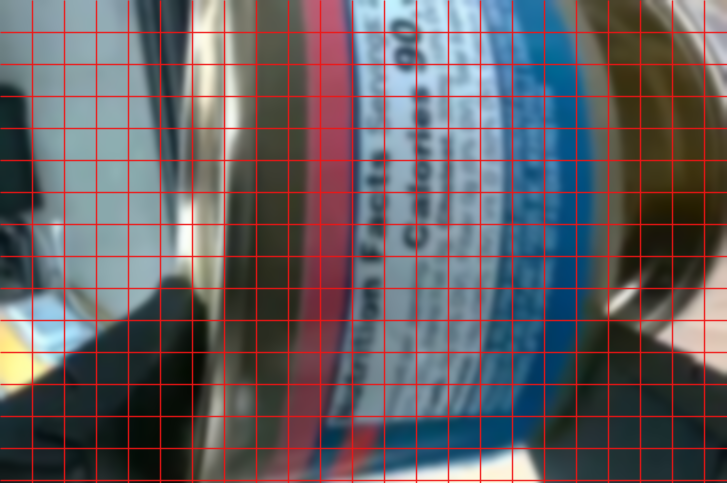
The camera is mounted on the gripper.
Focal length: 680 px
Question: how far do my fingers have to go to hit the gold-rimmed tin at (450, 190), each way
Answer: right 7mm / up 32mm / back 30mm

